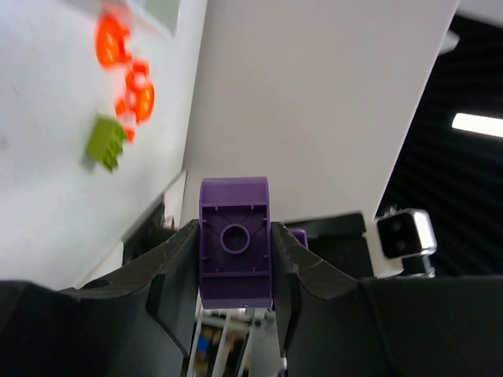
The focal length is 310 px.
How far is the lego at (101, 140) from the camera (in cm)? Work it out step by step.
True span ≈ 3.2 cm
Edge pixels: (90, 137), (122, 148)
Span in the image = √((122 - 90)² + (148 - 137)²) = 34 px
Distance = focal length × true span / span in the image = 310 × 3.2 / 34 = 29.2 cm
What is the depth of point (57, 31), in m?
0.218
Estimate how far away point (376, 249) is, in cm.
29.8
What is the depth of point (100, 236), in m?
0.372
